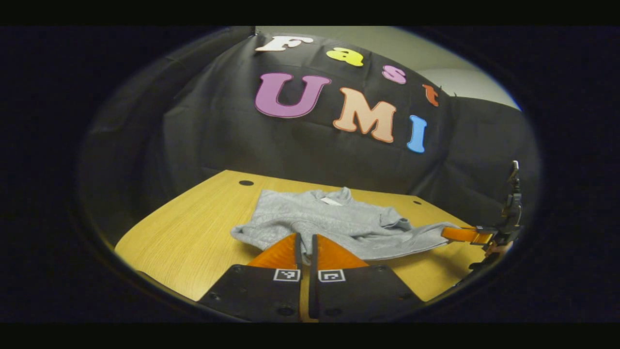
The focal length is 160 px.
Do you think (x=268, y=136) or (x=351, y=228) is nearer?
(x=351, y=228)

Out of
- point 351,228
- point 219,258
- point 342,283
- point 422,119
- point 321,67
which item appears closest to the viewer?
point 342,283

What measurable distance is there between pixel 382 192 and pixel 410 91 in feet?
2.217

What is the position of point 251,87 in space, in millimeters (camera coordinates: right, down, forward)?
(-238, -413, 497)

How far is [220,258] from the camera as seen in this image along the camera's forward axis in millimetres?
165

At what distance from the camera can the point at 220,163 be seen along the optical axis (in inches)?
23.51

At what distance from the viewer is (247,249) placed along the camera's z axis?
205 mm

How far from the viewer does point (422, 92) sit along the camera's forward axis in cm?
61.4

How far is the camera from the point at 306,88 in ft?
1.750

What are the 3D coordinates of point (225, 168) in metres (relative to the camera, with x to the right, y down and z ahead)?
(-0.371, -0.046, 0.611)

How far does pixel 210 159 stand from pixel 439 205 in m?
1.287

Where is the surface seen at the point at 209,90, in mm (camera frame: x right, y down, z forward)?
(-431, -427, 462)

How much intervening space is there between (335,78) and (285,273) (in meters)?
0.724

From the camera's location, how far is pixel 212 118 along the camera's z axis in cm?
51.6

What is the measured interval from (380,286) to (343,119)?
0.655 meters

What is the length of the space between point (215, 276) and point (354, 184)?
69.6 cm

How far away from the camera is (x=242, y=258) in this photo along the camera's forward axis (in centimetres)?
18.3

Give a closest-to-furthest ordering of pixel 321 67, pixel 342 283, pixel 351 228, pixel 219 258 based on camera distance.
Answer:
pixel 342 283
pixel 219 258
pixel 351 228
pixel 321 67

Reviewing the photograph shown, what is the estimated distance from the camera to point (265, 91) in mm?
512

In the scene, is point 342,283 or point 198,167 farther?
point 198,167

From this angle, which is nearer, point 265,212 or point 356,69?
point 265,212

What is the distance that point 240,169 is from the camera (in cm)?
62.6

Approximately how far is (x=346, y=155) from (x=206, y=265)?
0.654 m
